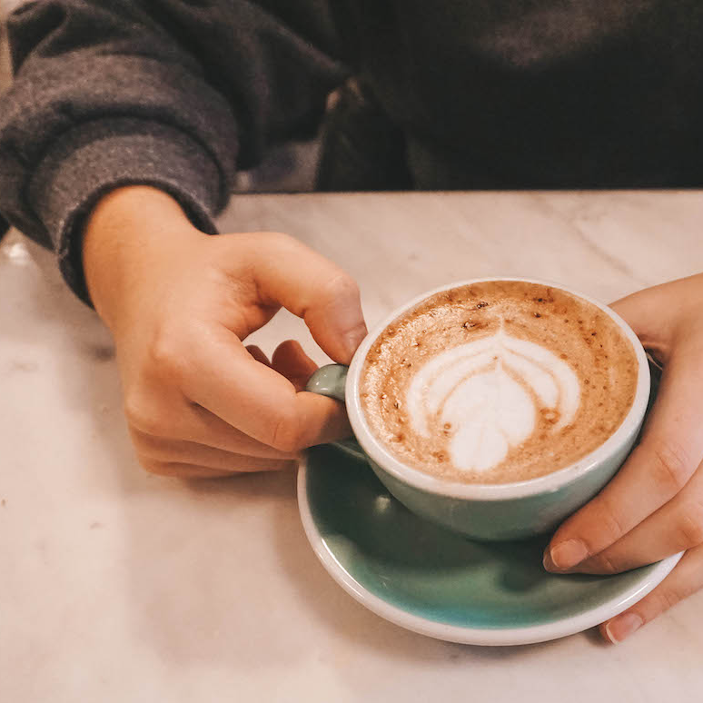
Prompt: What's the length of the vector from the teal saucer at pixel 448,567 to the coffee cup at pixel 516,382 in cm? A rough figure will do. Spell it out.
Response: seven centimetres

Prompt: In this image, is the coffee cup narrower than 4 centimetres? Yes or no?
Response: no

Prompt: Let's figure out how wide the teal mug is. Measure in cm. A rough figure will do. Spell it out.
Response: ten centimetres

